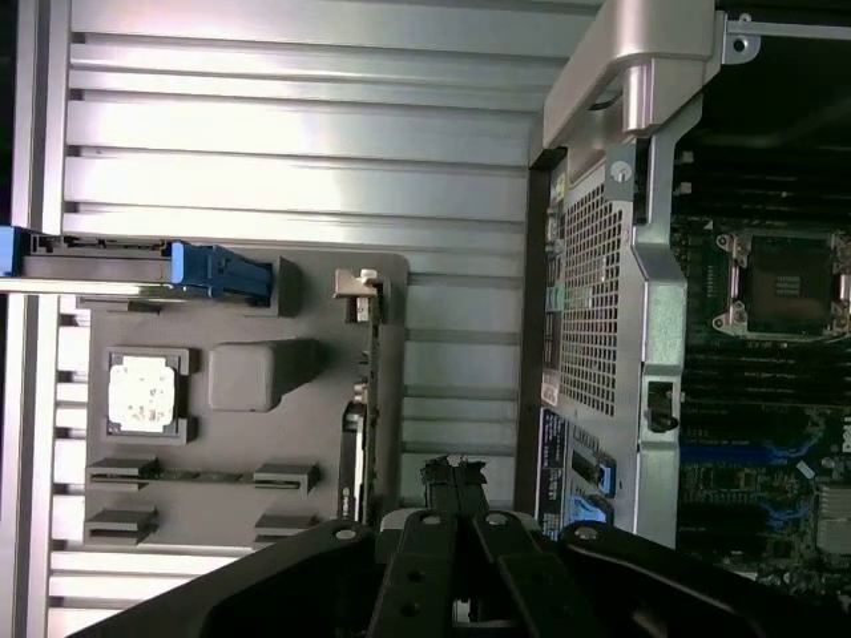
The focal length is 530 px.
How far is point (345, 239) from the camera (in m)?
0.370
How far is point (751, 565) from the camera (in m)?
0.355
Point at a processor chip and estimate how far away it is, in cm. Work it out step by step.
Pixel: (787, 291)
Opposite edges: (785, 332), (791, 238)
Size in pixels = √((791 - 785)² + (332 - 238)²) = 94 px
Actual size ≈ 6.5 cm
Distance = focal length × actual size / size in pixels = 530 × 6.5 / 94 = 36.6 cm
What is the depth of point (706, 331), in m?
0.354
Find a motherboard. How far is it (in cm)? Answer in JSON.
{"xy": [761, 231], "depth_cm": 35.4}
